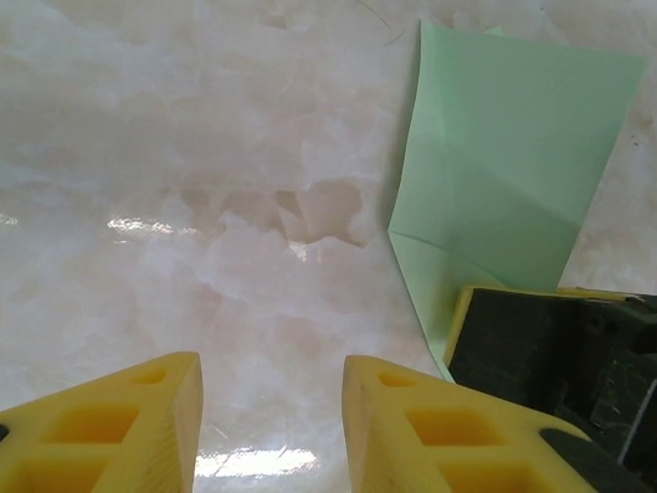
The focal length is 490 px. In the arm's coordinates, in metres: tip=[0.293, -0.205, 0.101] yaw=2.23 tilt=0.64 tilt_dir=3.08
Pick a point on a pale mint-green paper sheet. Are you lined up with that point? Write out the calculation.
Pale mint-green paper sheet: at (503, 92)
Spot straight below the gripper: (163, 296)
Gap right in the image ≈ 0.161 m
Gap up in the image ≈ 0.087 m
Image right, in the arm's axes = (cos(yaw), sin(yaw)) = (cos(2.23), sin(2.23)) = (-0.612, 0.790)
Image up, in the arm's axes = (-sin(yaw), cos(yaw)) = (-0.790, -0.612)
Move = gap right × image right + gap up × image up = 0.161 × (-0.612, 0.790) + 0.087 × (-0.790, -0.612) = (-0.167, 0.074) m
Target = tip + move = (0.293, -0.205) + (-0.167, 0.074) = (0.126, -0.131) m
Length of the move = √((-0.167)² + 0.074²) = 0.183 m
Lined up (within 0.02 m)? 0.183 ≥ 0.02, so no
